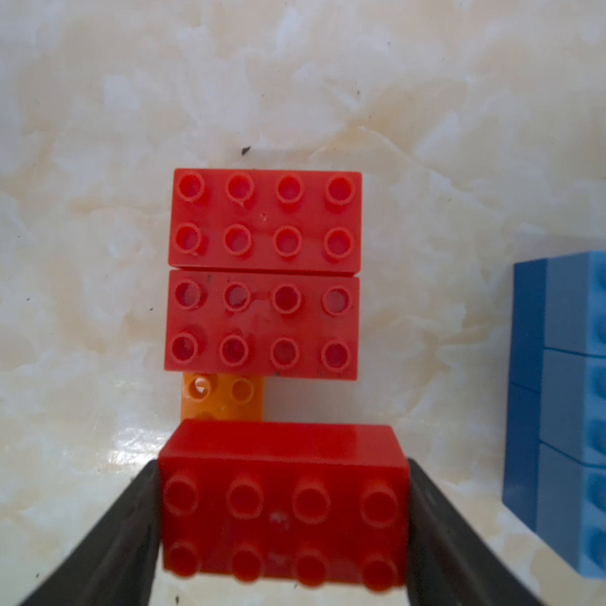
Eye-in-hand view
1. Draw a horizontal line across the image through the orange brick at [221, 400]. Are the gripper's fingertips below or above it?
below
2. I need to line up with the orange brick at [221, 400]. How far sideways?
2.3 centimetres to the left
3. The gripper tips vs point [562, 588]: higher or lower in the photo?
higher
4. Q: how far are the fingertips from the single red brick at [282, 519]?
1.4 centimetres
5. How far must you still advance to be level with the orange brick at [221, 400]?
3.3 centimetres
